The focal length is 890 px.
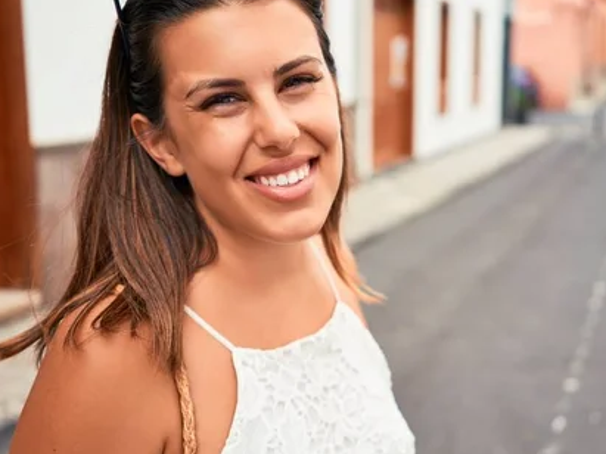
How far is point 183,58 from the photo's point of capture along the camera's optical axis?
136 cm

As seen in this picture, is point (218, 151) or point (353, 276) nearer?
point (218, 151)

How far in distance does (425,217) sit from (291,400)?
907cm

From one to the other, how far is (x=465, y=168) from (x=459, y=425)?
10.6 meters

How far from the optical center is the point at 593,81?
39.5m

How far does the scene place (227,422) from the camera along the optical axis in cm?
142

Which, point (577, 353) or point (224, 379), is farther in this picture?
point (577, 353)

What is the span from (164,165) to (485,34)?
69.3 ft

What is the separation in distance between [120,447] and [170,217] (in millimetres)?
389

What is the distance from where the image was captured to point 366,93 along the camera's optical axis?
12.9 meters

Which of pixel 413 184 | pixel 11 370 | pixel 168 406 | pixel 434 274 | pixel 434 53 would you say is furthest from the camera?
pixel 434 53

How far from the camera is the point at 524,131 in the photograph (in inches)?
897

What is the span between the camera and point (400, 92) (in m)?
15.2

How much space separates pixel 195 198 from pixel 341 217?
588 millimetres

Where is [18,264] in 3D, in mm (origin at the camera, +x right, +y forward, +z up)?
(-1893, 6026, -249)

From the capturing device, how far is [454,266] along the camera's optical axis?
7902 millimetres

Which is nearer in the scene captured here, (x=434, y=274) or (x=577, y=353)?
(x=577, y=353)

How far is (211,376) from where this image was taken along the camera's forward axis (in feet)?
4.62

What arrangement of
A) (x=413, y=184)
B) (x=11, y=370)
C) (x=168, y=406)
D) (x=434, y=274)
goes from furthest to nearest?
(x=413, y=184) → (x=434, y=274) → (x=11, y=370) → (x=168, y=406)

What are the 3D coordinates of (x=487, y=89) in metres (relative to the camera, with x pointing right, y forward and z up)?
(4.63, 21.98, 3.46)

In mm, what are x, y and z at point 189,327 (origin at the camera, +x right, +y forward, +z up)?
(-178, 1412, -159)

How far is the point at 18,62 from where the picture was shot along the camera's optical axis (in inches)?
228

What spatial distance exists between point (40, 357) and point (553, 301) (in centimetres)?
552
